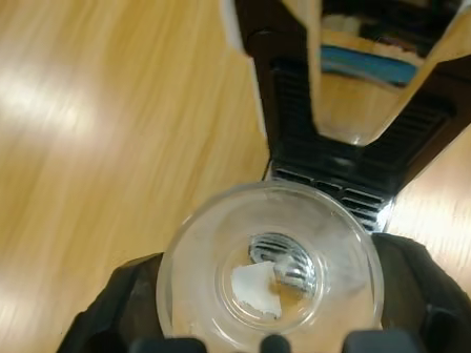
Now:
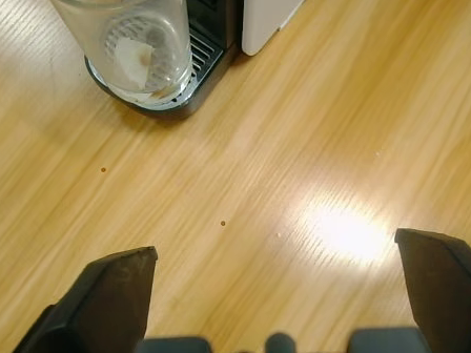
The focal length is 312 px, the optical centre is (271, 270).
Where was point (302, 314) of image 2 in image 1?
out of view
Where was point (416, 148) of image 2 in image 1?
out of view
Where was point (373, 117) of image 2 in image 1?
out of view
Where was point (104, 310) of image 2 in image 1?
on the gripper
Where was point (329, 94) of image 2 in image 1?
out of view
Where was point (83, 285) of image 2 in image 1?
on the gripper
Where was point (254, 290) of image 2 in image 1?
out of view
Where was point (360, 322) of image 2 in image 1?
out of view
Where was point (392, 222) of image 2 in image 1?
out of view
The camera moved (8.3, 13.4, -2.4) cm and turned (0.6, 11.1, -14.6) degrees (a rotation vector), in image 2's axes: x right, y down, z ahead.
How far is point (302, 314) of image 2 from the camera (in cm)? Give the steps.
In image 1: out of view, so can't triangulate
Estimated depth ~ 24.9 cm
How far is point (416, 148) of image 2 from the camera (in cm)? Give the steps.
In image 1: out of view, so can't triangulate
Estimated depth ~ 27.5 cm
